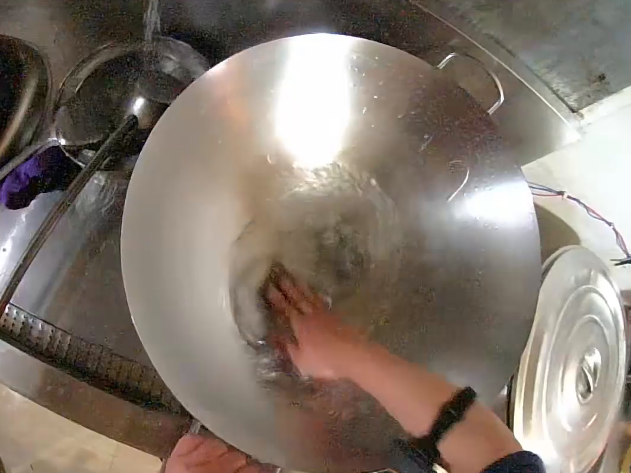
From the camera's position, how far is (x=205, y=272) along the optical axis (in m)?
0.453

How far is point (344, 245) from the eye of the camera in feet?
1.941

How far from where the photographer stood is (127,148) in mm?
537

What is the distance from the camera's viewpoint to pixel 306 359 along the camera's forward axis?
450mm

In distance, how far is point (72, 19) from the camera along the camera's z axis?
0.601m

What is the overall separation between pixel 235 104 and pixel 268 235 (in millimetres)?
203

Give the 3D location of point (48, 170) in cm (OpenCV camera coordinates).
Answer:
(-45.7, -13.2, 50.1)

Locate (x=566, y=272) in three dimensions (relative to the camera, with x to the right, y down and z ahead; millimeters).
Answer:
(573, 61, 682)

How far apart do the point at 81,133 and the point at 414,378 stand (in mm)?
660

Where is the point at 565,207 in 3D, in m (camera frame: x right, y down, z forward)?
(0.634, -0.095, 0.765)

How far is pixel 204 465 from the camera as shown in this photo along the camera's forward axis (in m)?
0.279

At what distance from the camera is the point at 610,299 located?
746mm

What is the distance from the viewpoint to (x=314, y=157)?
1.961 feet

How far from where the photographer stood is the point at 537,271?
506mm
